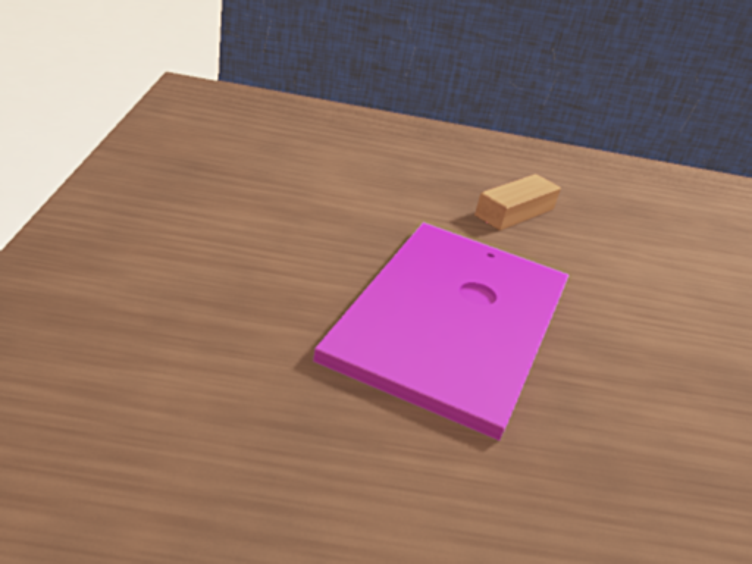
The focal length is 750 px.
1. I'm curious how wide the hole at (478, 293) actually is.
0.8 inches
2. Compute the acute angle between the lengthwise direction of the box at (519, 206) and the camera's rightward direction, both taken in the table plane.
43 deg
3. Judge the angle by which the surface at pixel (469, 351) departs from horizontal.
0 deg
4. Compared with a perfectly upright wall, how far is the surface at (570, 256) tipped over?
90 deg
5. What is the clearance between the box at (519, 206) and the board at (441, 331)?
1.4 inches
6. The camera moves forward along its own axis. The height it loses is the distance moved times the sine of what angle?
34 deg
